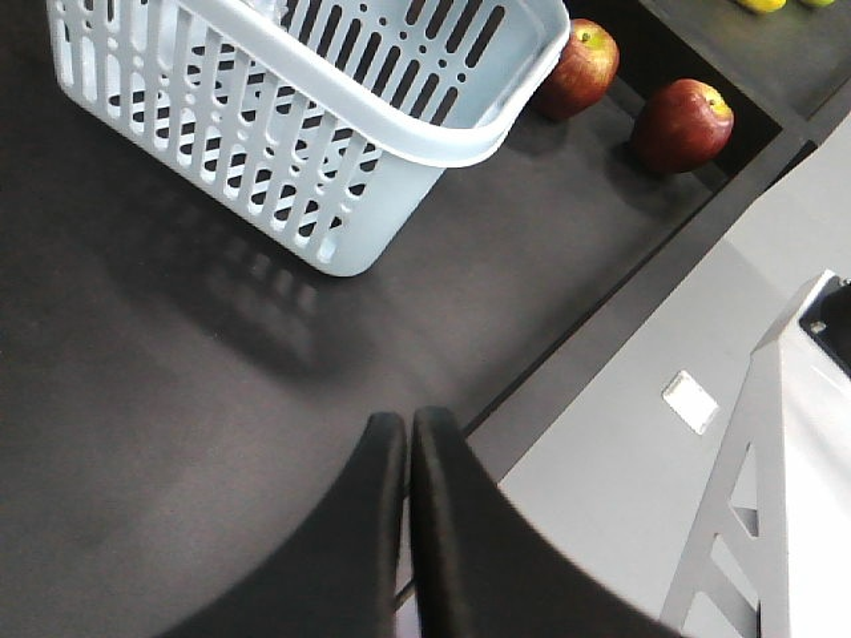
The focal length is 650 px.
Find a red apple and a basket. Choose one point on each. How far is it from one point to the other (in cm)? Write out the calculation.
Red apple: at (684, 125), depth: about 55.9 cm
Basket: at (193, 79), depth: about 33.8 cm
Gap across the image: about 34.2 cm
Depth gap = 55.9 - 33.8 = 22.1 cm
Straight-line distance = sqrt(gap across the image^2 + depth gap^2) = sqrt(34.2^2 + 22.1^2) = 40.7 cm
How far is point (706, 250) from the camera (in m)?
0.49
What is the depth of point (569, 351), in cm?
35.9
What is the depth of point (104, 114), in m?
0.39
